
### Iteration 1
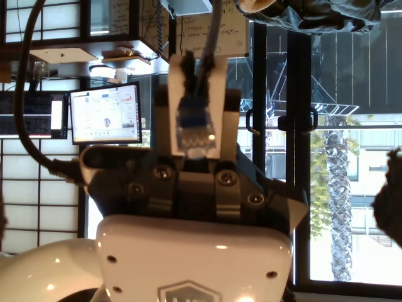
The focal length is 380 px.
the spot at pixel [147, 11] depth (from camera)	2.2 m
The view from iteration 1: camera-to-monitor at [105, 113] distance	2.3 m

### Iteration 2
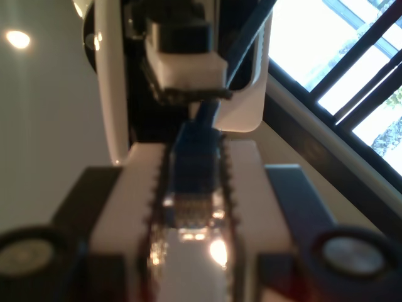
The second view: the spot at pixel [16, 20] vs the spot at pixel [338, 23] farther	The spot at pixel [338, 23]
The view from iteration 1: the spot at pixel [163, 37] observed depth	2.4 m

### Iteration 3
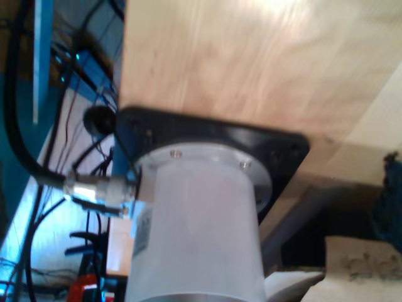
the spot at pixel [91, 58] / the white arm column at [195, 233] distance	1.1 m

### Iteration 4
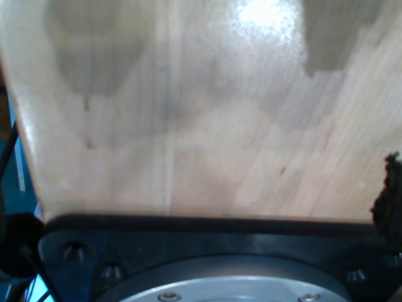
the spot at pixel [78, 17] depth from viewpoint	0.1 m
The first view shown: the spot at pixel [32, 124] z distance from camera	2.4 m
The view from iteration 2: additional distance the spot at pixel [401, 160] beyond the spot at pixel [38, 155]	0.9 m
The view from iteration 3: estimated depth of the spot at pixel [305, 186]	0.3 m
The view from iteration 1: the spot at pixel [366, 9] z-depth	1.9 m
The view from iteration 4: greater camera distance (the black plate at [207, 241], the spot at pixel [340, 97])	The black plate at [207, 241]
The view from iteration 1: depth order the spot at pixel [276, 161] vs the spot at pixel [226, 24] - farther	The spot at pixel [276, 161]
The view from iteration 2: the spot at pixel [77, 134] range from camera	2.1 m
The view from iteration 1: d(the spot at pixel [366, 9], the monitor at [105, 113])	1.5 m
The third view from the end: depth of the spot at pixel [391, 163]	3.1 m
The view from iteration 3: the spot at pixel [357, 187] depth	0.3 m
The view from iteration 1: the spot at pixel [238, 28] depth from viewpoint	2.5 m
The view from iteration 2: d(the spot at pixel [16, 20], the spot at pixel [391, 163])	2.9 m
